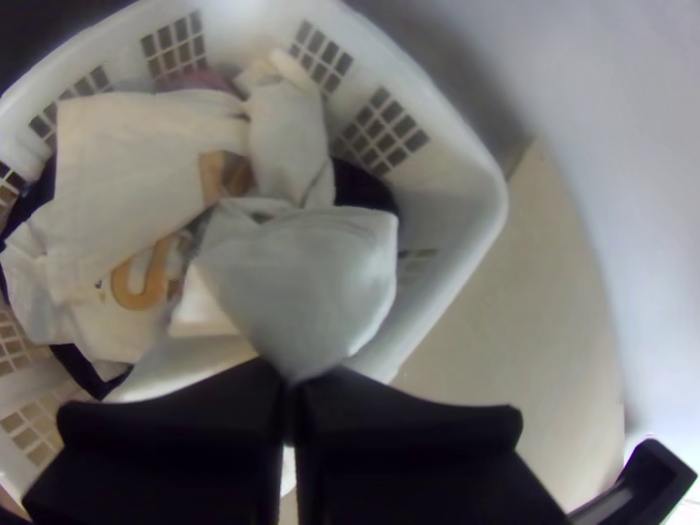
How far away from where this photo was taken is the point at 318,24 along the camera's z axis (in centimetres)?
31.2

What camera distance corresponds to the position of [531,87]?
44.4cm

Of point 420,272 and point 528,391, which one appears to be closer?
point 420,272

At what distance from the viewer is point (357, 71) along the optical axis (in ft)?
1.104

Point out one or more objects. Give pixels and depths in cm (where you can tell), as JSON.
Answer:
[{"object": "white cloth", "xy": [307, 283]}, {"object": "bunched light cloth", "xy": [287, 136], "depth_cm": 32.4}, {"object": "pale garment", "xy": [116, 186], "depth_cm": 24.7}]

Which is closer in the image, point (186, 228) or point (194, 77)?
point (186, 228)

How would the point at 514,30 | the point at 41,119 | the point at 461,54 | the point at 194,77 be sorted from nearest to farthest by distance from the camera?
the point at 41,119
the point at 194,77
the point at 514,30
the point at 461,54

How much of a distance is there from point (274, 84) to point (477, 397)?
40.0 centimetres

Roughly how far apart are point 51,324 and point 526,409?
54.4 cm

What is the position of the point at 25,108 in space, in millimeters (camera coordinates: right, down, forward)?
(-301, -157, 181)

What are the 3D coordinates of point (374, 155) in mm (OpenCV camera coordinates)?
(34, -132, 402)

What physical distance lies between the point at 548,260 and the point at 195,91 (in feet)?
1.489

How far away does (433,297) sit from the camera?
0.897 ft

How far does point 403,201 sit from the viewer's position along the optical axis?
1.335 ft

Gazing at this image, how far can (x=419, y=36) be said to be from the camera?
0.510 metres

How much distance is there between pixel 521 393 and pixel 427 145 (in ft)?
0.986

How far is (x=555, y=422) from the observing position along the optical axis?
375 millimetres

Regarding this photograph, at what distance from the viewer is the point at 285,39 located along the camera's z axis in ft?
1.112
